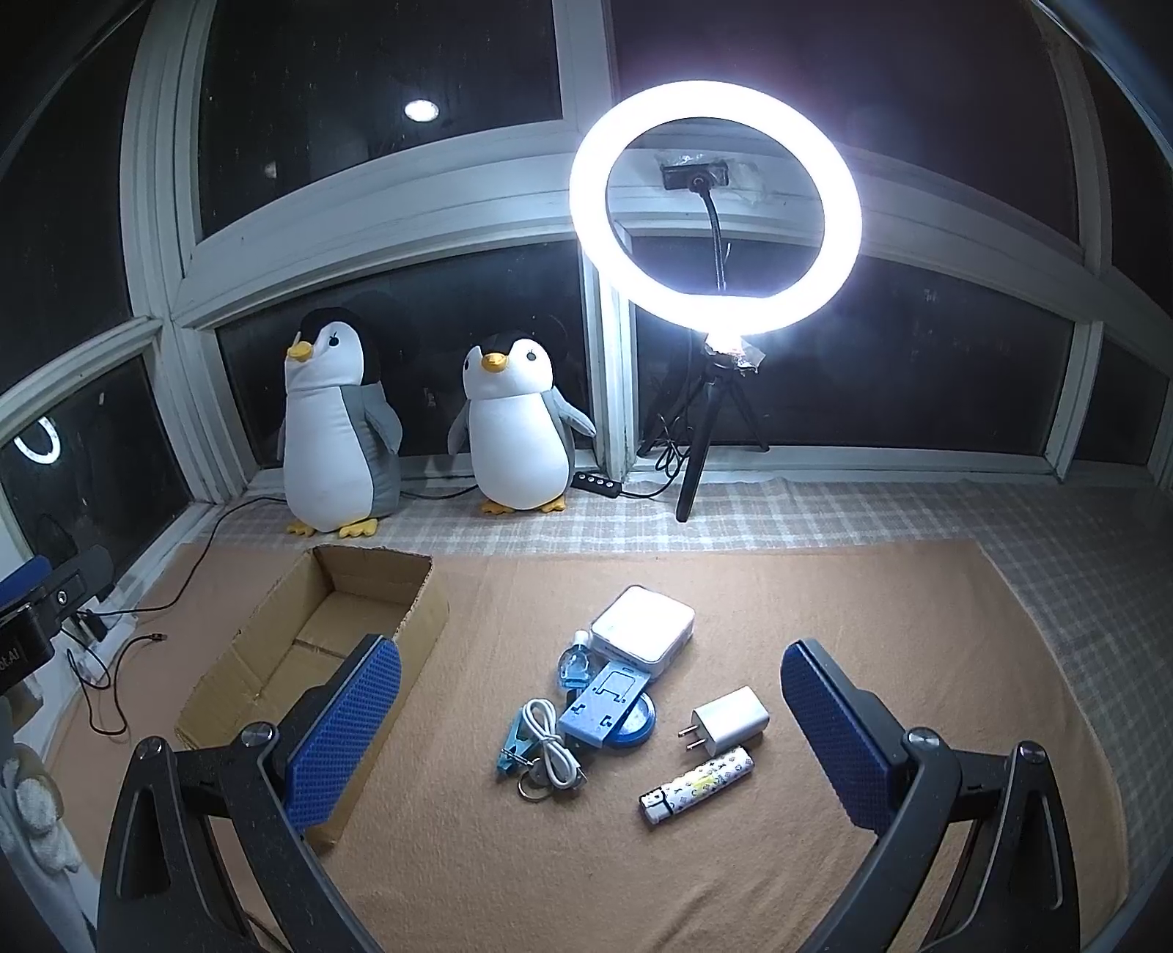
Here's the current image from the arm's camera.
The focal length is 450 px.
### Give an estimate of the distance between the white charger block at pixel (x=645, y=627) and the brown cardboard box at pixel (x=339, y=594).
329 mm

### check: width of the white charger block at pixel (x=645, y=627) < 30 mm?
nope

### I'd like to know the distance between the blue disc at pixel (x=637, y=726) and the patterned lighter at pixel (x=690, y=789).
63 mm

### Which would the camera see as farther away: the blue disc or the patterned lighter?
the blue disc

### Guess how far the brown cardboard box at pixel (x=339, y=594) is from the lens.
437 mm

